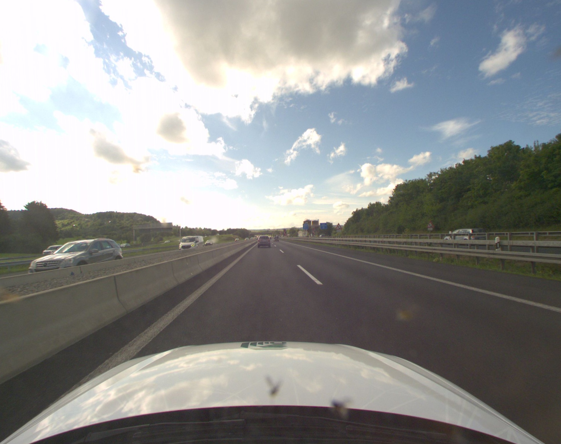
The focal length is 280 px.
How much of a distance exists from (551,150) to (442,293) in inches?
1587

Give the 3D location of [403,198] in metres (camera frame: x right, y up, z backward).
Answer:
(29.26, 5.49, -70.16)

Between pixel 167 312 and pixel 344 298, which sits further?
pixel 344 298

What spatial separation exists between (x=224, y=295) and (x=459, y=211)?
51430mm

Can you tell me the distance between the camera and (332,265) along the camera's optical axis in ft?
46.7

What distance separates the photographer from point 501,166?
44.5m

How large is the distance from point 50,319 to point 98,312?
1063mm

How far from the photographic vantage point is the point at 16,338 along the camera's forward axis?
3.09m

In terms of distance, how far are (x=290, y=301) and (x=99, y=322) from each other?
12.9 feet

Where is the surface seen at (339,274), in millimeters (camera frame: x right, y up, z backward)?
(2272, -2029, -11044)

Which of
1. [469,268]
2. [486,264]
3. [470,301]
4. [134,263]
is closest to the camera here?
[470,301]

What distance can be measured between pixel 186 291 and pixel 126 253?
9.19 metres

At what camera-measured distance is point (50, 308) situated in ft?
11.9

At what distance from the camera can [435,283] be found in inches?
346

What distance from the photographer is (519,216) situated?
116ft

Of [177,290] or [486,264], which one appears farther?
[486,264]

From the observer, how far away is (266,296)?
7047 millimetres

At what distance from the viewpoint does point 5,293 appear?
469cm

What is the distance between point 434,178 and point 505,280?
192 feet

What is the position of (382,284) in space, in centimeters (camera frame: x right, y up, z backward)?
(311, -190, -880)

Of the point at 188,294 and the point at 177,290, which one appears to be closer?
the point at 188,294

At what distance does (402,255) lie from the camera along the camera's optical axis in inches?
766

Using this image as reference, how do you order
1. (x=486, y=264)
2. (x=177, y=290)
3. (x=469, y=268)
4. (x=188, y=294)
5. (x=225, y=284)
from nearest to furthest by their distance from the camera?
(x=188, y=294) → (x=177, y=290) → (x=225, y=284) → (x=469, y=268) → (x=486, y=264)
